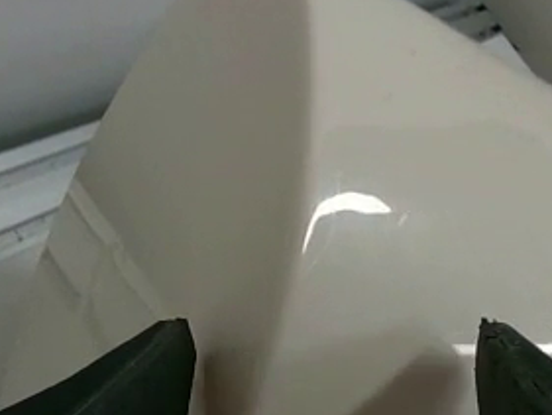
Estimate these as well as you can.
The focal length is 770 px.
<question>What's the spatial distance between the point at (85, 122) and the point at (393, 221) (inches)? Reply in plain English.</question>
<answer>About 15.2 inches apart.</answer>
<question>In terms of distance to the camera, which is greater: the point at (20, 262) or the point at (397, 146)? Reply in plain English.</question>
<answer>The farther one is the point at (20, 262).</answer>
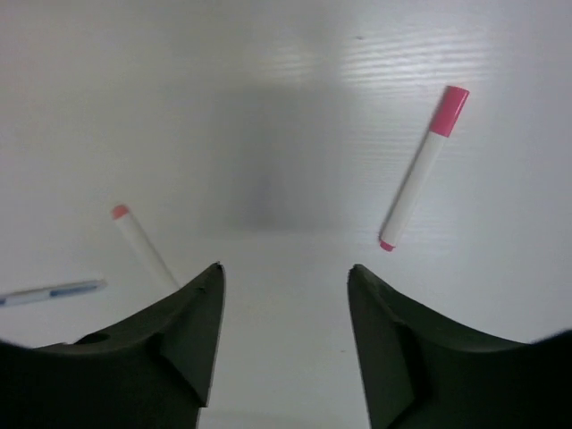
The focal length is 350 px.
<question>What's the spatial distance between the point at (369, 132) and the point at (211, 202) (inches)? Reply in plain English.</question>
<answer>About 5.0 inches apart.</answer>
